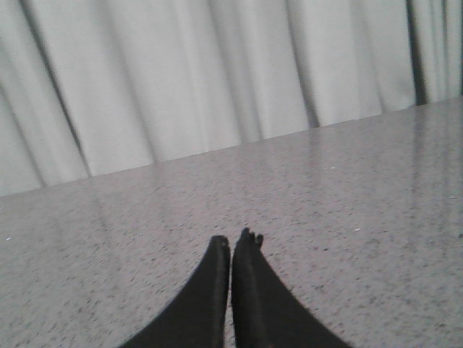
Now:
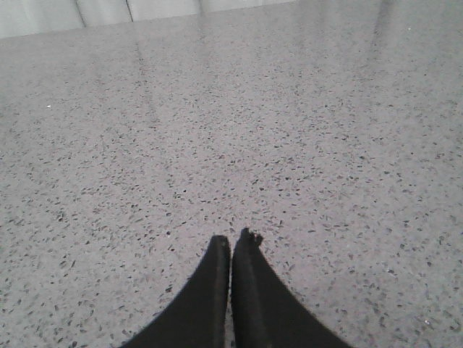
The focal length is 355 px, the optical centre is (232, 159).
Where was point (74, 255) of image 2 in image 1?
out of view
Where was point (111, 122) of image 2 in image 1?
[67, 295]
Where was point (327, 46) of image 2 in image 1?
[267, 190]
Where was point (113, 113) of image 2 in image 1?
[69, 284]
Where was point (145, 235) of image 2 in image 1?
out of view
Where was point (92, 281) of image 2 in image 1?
out of view
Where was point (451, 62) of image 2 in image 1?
[370, 199]
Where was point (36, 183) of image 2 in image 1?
out of view
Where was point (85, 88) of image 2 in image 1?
[41, 257]
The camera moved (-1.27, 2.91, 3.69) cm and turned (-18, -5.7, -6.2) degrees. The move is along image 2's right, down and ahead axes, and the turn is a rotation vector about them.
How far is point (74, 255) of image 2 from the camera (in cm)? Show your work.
In image 1: out of view, so can't triangulate
Estimated depth ≈ 17.9 cm
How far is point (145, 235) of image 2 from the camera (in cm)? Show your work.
In image 1: out of view, so can't triangulate
Estimated depth ≈ 18.5 cm
